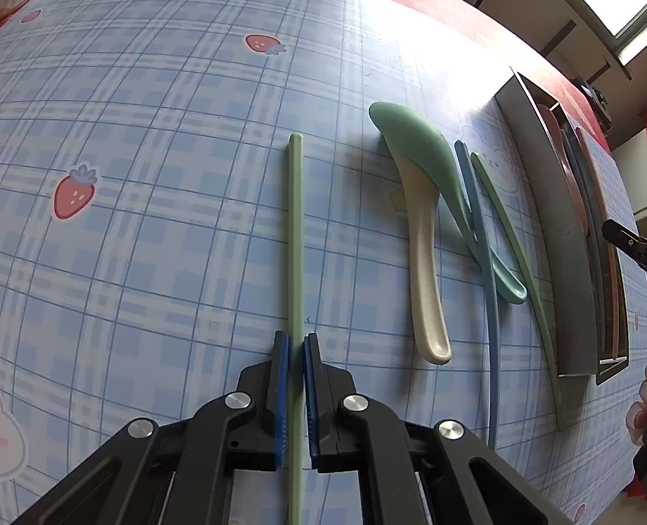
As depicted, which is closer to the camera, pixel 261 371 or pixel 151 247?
pixel 261 371

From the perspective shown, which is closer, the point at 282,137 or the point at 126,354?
the point at 126,354

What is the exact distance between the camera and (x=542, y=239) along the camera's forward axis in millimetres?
208

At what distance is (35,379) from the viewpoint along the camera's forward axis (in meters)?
0.086

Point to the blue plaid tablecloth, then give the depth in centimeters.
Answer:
(131, 239), 11.9 centimeters

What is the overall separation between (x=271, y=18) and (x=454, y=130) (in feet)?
0.545

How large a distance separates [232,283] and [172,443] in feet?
0.247

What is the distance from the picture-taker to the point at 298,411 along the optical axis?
12.0 centimetres

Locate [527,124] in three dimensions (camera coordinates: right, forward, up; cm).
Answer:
(18.6, 21.6, 12.0)

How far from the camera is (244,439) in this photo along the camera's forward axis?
0.219ft

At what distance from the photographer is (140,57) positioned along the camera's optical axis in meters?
0.146

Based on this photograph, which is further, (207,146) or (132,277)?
(207,146)

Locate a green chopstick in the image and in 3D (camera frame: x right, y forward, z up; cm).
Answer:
(295, 239), at (-1.3, 14.0, 1.1)

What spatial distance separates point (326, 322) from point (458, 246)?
93mm

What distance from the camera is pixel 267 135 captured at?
0.154 metres

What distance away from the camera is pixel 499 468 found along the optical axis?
0.052 metres

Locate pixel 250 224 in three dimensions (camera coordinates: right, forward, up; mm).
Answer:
(-33, 138, 17)

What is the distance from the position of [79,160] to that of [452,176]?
0.200m

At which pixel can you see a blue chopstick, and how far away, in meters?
[490, 310], 0.161 meters

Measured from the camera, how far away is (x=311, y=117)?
6.57 inches

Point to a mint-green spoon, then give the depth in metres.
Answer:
[426,162], 0.158 metres

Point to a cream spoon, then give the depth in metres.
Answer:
[429,289], 0.149 metres
